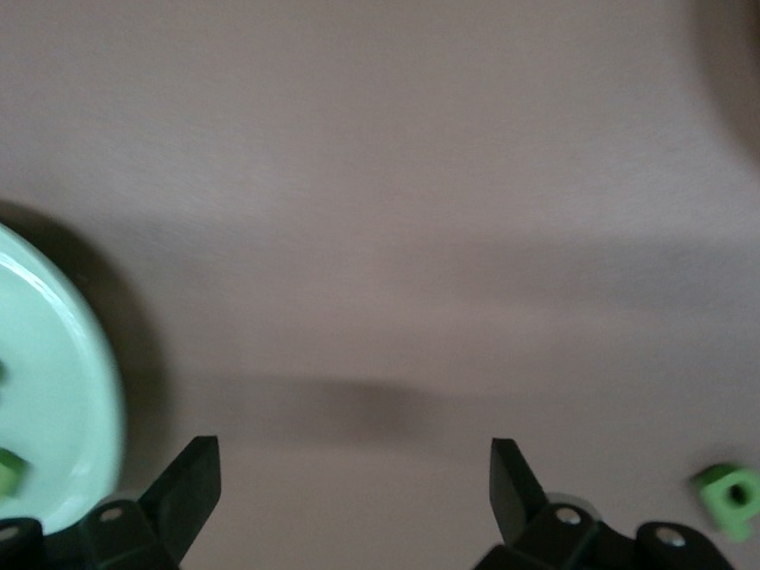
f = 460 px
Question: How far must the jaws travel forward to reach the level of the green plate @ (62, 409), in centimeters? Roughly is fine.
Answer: 6 cm

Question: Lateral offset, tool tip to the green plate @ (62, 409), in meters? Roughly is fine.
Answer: left by 0.15 m

